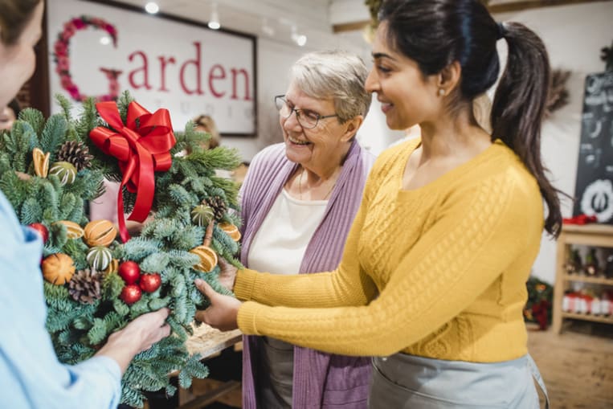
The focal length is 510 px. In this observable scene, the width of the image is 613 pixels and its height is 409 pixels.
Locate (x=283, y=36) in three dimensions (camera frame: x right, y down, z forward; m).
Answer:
(-0.26, -1.87, 5.72)

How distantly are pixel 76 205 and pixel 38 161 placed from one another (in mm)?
110

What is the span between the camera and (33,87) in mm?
3736

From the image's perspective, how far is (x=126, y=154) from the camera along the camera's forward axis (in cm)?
115

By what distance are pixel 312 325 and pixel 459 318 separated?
1.02 ft

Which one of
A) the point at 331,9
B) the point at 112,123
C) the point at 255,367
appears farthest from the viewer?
the point at 331,9

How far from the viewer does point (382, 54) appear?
1052mm

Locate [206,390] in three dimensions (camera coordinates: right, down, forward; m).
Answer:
(-0.64, 1.19, 3.31)

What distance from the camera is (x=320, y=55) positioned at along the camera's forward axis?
60.1 inches

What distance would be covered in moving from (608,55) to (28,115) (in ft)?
15.7

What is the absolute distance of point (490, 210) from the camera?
3.14ft

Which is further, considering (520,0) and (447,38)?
(520,0)

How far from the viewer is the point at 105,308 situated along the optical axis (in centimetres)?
103

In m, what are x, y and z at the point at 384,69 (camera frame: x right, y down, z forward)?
(0.16, -0.28, 1.06)

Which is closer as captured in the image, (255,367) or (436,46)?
(436,46)

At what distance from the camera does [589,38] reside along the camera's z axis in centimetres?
469

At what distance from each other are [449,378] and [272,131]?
197 inches

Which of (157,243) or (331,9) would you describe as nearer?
(157,243)

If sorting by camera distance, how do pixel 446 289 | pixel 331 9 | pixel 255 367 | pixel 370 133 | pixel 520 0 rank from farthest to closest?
pixel 370 133
pixel 331 9
pixel 520 0
pixel 255 367
pixel 446 289

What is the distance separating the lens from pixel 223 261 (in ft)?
4.33

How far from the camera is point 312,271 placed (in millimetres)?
1488

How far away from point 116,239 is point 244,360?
0.68 m

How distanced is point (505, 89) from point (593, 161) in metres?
4.24
